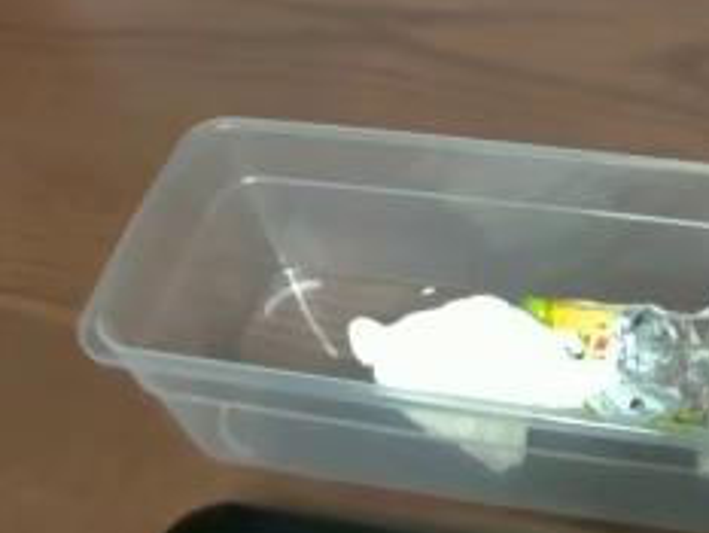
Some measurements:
Prompt: I need the actual distance from point (x=357, y=446) to point (x=476, y=111), not the on-screen one. Report lengths in meters. Roughly is fine. Format: JSON
Response: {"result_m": 0.25}

Prompt: I need the actual distance from point (x=59, y=263) to point (x=168, y=19), not the on-screen one. Report lengths in meters. Roughly is fine. Format: JSON
Response: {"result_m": 0.20}

Prompt: I need the actual distance from point (x=597, y=363) to point (x=211, y=345), not the on-screen one. Report lengths in meters. Roughly is fine. Format: JSON
Response: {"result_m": 0.18}

Prompt: Let me know the depth of point (x=357, y=446). Report lengths in meters. Roughly is fine. Format: JSON
Response: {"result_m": 0.42}

